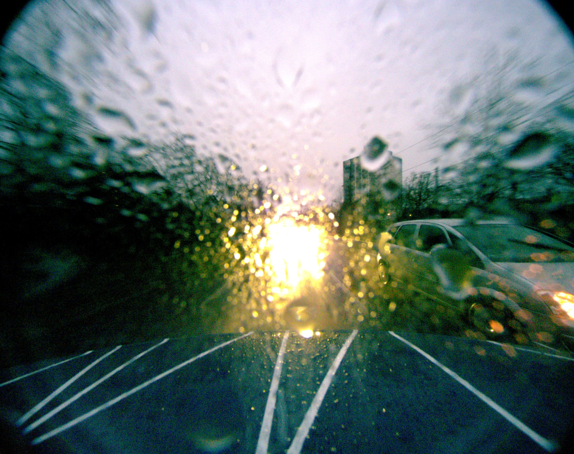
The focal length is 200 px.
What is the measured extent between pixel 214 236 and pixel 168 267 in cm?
902

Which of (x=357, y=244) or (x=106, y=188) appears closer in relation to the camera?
(x=106, y=188)

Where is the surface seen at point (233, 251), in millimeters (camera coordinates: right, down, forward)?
(-3451, 1379, 12778)

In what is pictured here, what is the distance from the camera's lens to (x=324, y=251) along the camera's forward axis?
12624 millimetres

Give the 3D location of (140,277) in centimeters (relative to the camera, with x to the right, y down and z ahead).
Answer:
(-459, 149, 630)

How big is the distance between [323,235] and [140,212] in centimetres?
2399

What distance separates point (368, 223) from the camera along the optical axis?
6616 centimetres

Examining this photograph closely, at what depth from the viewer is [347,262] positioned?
871cm

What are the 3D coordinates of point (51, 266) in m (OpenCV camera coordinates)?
(-4.08, 0.63, 3.47)

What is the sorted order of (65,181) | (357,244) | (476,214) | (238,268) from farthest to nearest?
(476,214) > (357,244) > (238,268) > (65,181)

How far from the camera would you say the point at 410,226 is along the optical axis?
45234 millimetres

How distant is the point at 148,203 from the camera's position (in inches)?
507

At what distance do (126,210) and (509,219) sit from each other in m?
44.0

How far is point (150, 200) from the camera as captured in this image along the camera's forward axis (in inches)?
519

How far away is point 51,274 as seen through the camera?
345cm

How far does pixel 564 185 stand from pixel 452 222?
507 inches

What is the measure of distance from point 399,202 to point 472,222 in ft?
44.7

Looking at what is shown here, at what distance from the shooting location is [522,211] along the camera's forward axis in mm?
28709

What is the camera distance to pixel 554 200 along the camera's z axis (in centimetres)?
2583

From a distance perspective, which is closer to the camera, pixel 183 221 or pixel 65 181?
pixel 65 181

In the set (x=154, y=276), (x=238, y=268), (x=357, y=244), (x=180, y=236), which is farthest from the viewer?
(x=357, y=244)

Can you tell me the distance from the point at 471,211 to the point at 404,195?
12615 millimetres

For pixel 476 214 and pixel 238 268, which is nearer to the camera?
pixel 238 268
